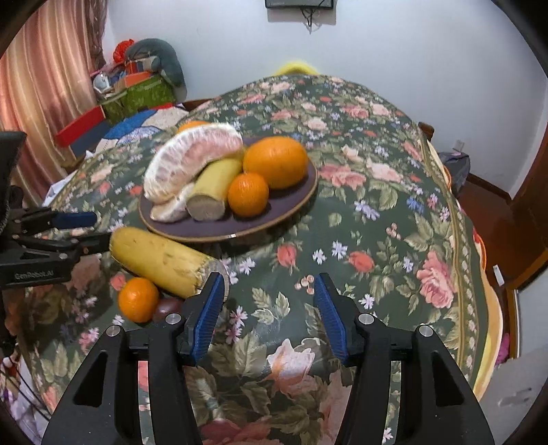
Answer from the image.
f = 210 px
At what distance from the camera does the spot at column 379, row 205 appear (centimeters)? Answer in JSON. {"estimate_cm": 19.9}
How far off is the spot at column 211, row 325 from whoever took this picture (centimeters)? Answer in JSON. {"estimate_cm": 8.7}
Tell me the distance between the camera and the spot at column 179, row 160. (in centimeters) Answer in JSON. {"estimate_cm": 18.3}
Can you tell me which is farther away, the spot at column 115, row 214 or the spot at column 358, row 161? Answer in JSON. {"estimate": "spot at column 358, row 161"}
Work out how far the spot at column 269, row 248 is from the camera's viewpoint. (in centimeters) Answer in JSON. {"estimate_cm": 16.6}
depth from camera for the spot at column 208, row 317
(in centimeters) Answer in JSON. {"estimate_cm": 8.4}
